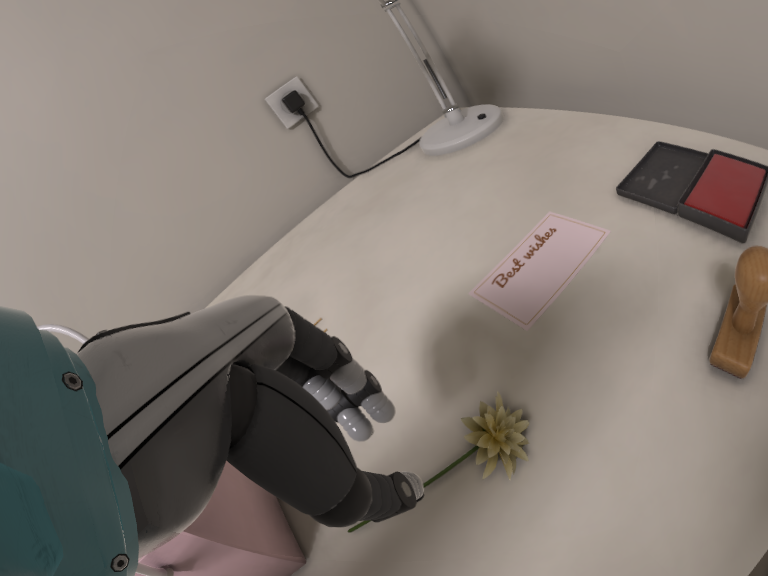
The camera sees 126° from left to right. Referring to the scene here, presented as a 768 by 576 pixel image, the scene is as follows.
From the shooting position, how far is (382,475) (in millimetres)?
116

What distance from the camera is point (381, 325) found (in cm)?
35.2

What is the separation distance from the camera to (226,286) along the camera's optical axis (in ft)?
2.478

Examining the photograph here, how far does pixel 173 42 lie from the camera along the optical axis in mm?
485

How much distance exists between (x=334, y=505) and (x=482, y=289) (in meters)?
0.255

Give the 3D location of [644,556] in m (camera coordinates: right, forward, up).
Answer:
(0.137, 0.107, -0.141)

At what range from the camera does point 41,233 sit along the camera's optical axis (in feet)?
1.665

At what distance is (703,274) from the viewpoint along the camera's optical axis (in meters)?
0.186

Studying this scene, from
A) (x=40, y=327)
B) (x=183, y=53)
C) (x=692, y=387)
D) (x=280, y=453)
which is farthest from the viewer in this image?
(x=183, y=53)

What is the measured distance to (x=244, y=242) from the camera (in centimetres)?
73.2

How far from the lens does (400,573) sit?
0.565 feet

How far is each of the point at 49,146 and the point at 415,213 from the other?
0.775 meters

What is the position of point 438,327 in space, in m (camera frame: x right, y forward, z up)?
(0.049, 0.309, -0.035)

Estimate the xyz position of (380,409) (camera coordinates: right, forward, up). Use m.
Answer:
(-0.002, 0.173, -0.063)

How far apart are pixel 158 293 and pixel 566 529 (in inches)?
33.02

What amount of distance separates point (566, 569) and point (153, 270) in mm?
842

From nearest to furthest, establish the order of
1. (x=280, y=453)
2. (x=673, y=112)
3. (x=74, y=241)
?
(x=280, y=453), (x=673, y=112), (x=74, y=241)

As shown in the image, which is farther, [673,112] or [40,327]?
[673,112]

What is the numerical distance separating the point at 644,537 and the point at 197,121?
84.1 cm

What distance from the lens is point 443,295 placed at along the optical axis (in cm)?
33.3

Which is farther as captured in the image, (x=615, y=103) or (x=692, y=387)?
(x=615, y=103)

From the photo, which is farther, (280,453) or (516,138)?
(516,138)

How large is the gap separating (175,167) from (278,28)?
14.16 inches
